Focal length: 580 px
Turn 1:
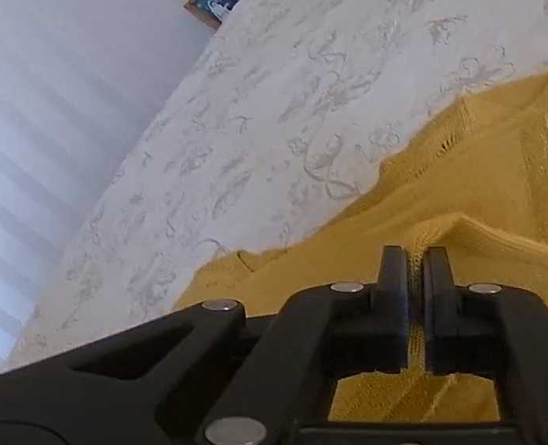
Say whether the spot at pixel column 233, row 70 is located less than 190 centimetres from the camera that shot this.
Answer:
Yes.
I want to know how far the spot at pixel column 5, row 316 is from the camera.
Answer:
About 149.5 centimetres from the camera.
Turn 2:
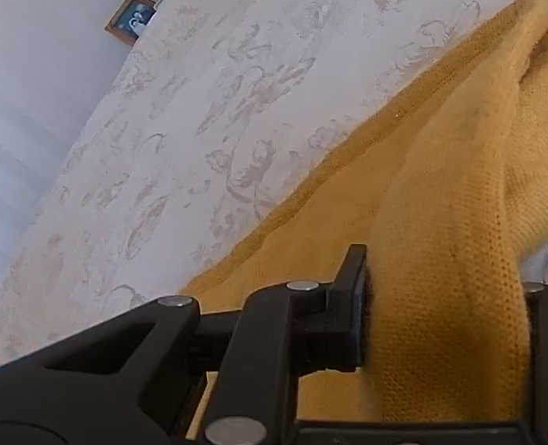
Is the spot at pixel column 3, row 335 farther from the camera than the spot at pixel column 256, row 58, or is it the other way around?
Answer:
The spot at pixel column 3, row 335 is deeper.
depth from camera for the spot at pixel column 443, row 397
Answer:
About 10.1 centimetres from the camera.
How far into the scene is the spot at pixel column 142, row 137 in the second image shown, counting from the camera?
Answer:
Roughly 65.3 centimetres from the viewpoint.
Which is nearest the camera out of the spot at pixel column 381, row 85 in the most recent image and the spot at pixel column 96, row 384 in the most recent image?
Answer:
The spot at pixel column 96, row 384 in the most recent image, by the look of it.
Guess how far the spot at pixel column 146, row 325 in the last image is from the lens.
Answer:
It's 9.5 centimetres away.
